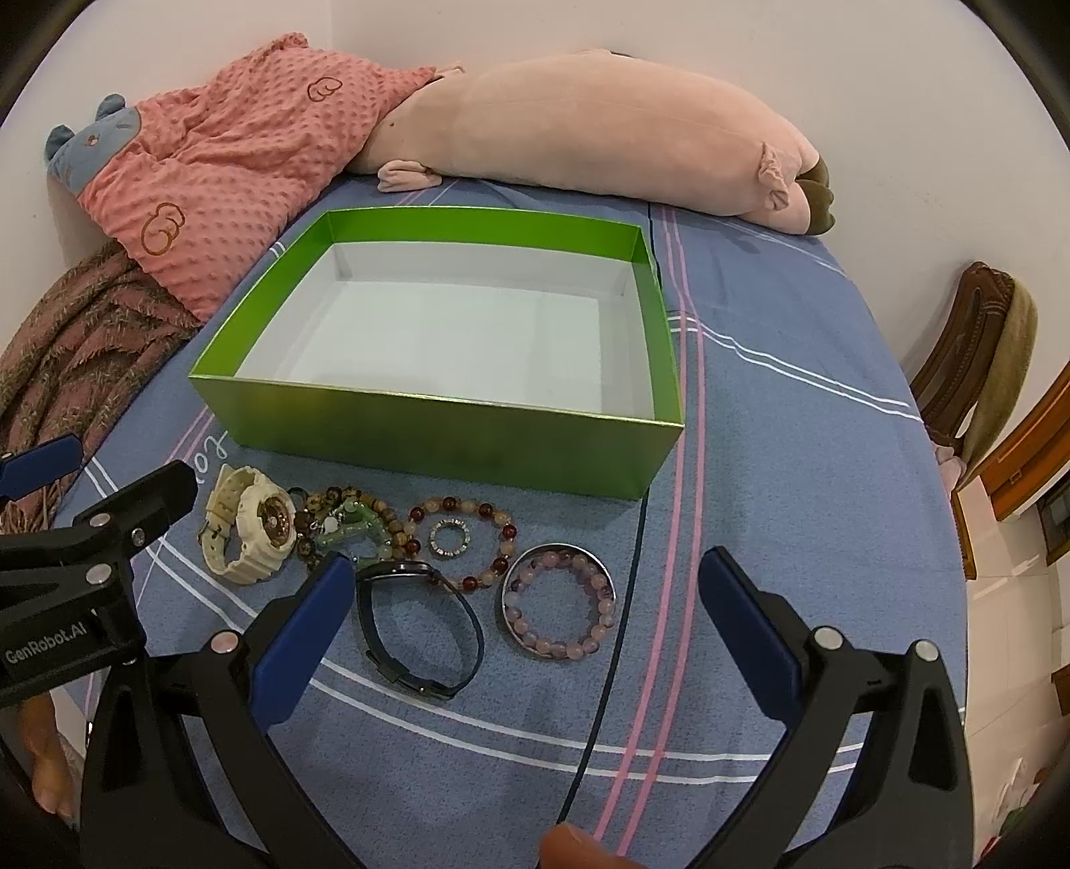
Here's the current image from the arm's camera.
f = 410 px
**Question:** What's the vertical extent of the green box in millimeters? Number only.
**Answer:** 72

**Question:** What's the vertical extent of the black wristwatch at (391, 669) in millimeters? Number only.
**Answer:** 26

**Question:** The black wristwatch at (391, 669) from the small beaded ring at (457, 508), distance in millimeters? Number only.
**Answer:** 96

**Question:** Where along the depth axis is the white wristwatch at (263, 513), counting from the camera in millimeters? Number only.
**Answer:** 183

